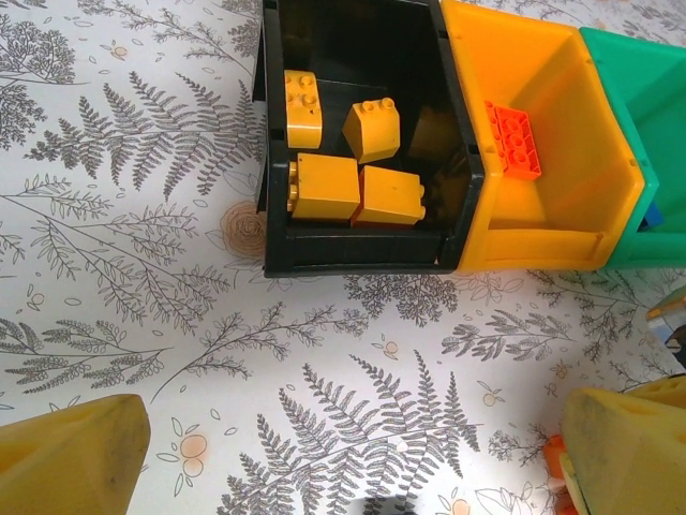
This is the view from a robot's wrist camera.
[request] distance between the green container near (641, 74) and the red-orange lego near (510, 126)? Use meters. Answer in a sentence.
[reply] The segment joining the green container near (641, 74) and the red-orange lego near (510, 126) has a length of 0.125m.
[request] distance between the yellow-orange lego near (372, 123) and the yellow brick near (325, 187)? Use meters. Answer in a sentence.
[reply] The segment joining the yellow-orange lego near (372, 123) and the yellow brick near (325, 187) has a length of 0.068m.
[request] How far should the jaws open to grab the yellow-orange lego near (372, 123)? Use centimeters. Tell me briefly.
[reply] The breadth of the yellow-orange lego near (372, 123) is about 4.0cm.
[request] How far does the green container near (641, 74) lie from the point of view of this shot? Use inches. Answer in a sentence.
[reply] The range from the camera to the green container near (641, 74) is 14.1in.
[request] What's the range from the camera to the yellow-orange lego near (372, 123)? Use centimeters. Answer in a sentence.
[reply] From where the picture was taken, the yellow-orange lego near (372, 123) is about 28.8cm away.
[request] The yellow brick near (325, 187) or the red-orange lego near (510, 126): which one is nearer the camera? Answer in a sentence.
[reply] In this photo, of the yellow brick near (325, 187) and the red-orange lego near (510, 126), the one closer to the camera is the yellow brick.
